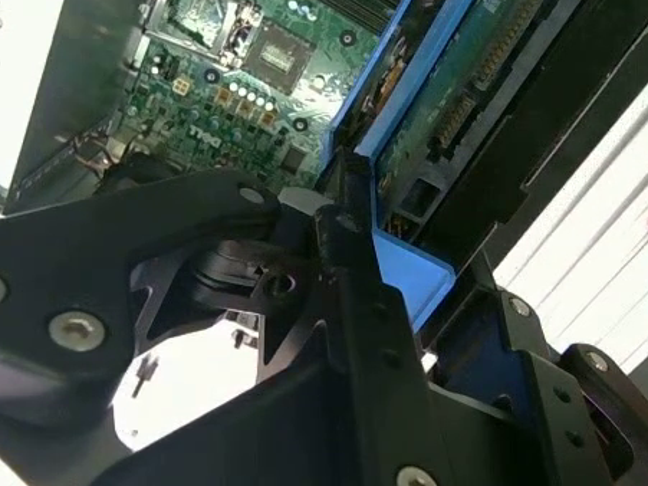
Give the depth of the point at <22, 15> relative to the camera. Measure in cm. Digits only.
28.4
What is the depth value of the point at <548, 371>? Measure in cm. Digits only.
9.5
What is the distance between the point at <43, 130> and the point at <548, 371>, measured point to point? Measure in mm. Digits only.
328
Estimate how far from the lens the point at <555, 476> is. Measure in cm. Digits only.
7.3
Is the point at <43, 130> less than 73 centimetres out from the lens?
yes
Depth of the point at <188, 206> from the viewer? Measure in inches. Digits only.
3.9
